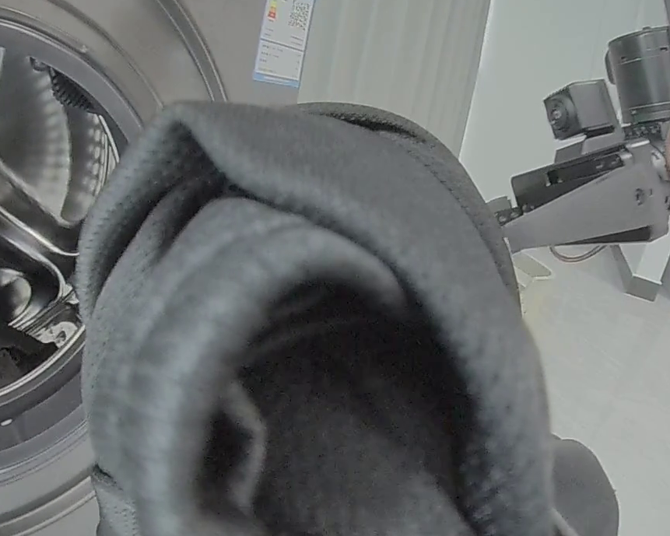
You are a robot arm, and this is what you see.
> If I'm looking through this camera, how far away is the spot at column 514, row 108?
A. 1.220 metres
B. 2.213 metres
B. 2.213 metres
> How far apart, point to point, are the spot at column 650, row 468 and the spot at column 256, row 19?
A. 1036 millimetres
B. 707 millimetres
A. 1036 millimetres
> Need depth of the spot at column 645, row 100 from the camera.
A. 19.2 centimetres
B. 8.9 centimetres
A. 19.2 centimetres
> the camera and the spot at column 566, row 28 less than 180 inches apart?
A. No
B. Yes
B. Yes
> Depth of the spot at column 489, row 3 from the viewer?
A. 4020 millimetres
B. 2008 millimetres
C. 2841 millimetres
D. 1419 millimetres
B. 2008 millimetres
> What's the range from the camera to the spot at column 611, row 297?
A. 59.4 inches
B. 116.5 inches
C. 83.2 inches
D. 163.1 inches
A. 59.4 inches
